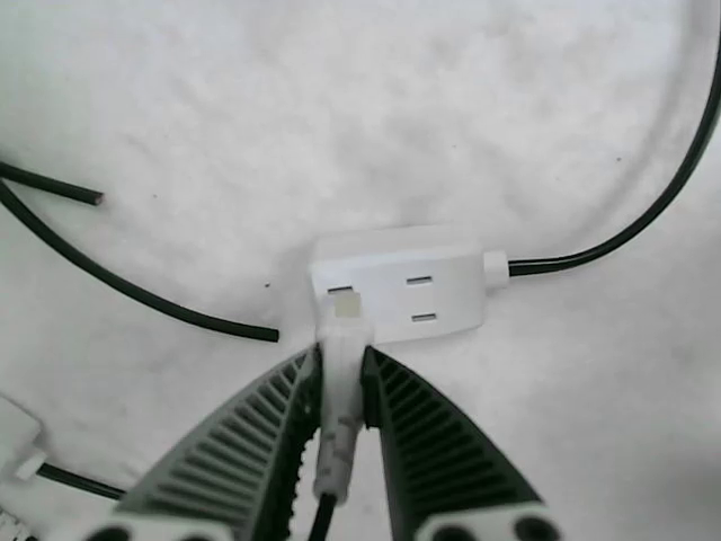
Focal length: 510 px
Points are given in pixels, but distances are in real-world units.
As the crow flies, the spot at [560, 431] to the spot at [649, 238] is 7 cm.
The spot at [89, 34] has a depth from the camera of 11 cm.
The camera is separated from the spot at [649, 238] by 14 cm.
The range from the camera to the spot at [216, 250] is 14 cm.
The distance between the camera and the spot at [675, 390] comes out to 17 cm.
The distance from the spot at [675, 390] to the spot at [530, 114] is 11 cm.
The estimated depth of the spot at [530, 114] from the camera is 12 cm.
